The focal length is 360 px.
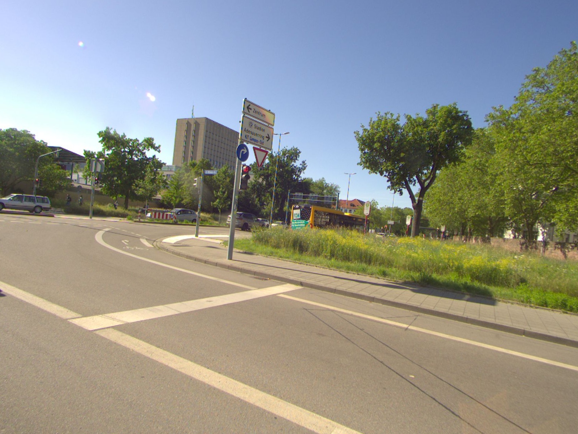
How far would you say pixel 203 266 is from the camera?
35.8 feet

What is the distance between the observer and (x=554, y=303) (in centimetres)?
962

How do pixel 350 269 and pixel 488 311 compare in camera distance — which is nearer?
pixel 488 311

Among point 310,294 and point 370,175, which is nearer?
point 310,294

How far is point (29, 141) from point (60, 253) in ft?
120

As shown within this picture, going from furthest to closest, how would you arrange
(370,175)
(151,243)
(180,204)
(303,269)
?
1. (180,204)
2. (370,175)
3. (151,243)
4. (303,269)

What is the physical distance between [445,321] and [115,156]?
53634mm

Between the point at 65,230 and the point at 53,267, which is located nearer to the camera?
the point at 53,267

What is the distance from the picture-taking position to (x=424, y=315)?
7.97 metres

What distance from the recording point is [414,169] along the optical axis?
24.7 metres

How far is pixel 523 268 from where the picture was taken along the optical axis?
14096 mm

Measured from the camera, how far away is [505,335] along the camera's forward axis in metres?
7.14

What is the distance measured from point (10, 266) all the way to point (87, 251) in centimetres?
369

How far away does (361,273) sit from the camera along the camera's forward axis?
12.0 meters

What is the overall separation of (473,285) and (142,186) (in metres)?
42.1

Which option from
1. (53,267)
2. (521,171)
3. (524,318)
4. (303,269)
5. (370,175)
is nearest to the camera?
(53,267)

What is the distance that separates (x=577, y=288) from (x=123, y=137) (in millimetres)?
53054

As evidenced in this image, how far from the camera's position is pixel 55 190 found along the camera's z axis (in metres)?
46.9

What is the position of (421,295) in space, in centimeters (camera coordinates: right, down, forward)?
(356, 203, 973)

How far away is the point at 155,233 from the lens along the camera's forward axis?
18.8m

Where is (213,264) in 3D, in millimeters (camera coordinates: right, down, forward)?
(-2428, 1458, 11281)

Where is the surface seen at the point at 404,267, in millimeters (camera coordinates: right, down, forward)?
(4109, 1751, 12906)

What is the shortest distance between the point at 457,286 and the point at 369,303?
3839mm
